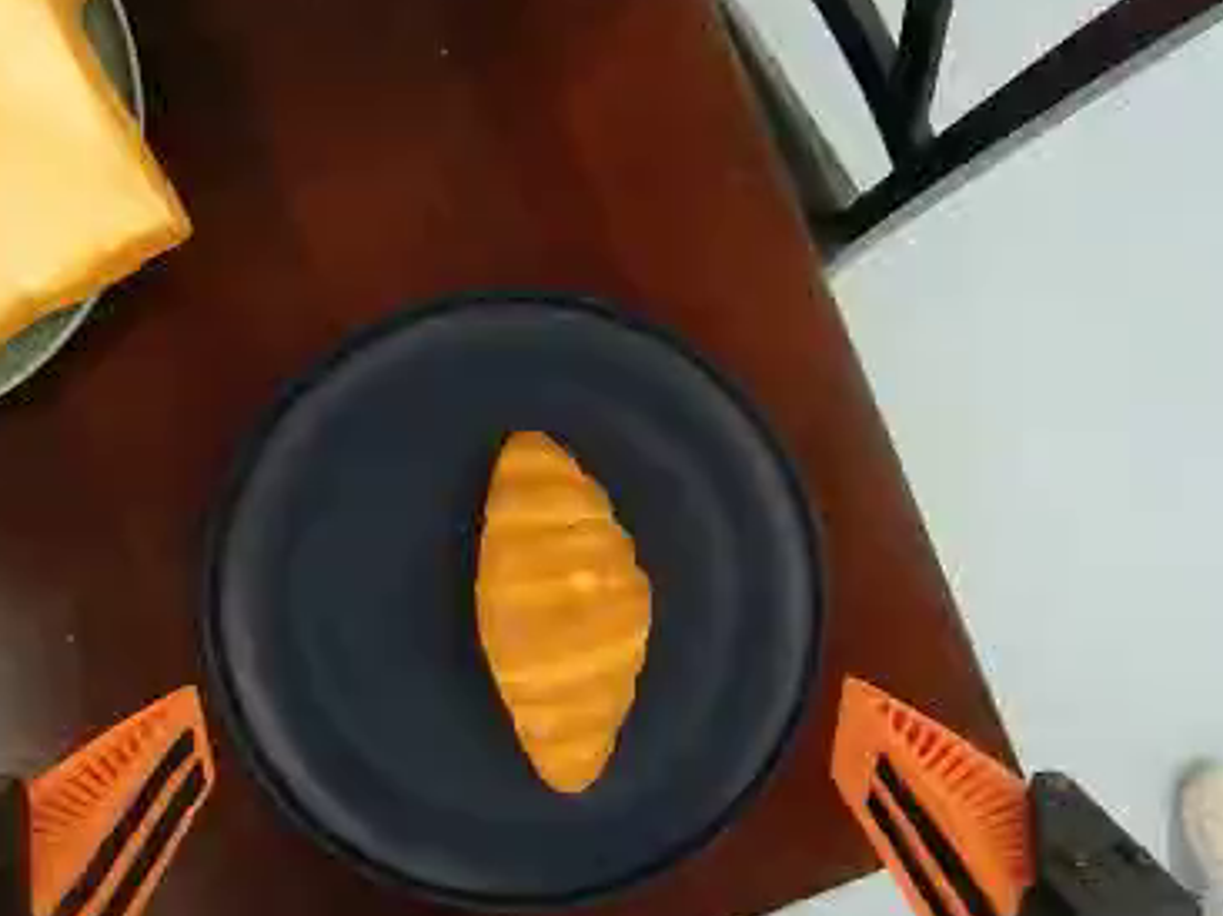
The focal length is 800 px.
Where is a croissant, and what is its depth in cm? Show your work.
Position in the image: (563, 610)
Edges: (563, 449), (563, 790)
Apparent span = 790 - 449 = 341 px
Physical span: about 13.7 cm
Distance from the camera = focal length * physical span / apparent span = 800 * 13.7 / 341 = 32.1 cm
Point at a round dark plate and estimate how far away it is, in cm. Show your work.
Position in the image: (332, 713)
Edges: (416, 889), (619, 312)
Apparent span = sqrt((619 - 416)^2 + (889 - 312)^2) = 612 px
Physical span: about 25.9 cm
Distance from the camera = focal length * physical span / apparent span = 800 * 25.9 / 612 = 33.9 cm
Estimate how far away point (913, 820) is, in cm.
14.7
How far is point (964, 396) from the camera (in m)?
1.051
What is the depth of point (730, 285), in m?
0.339
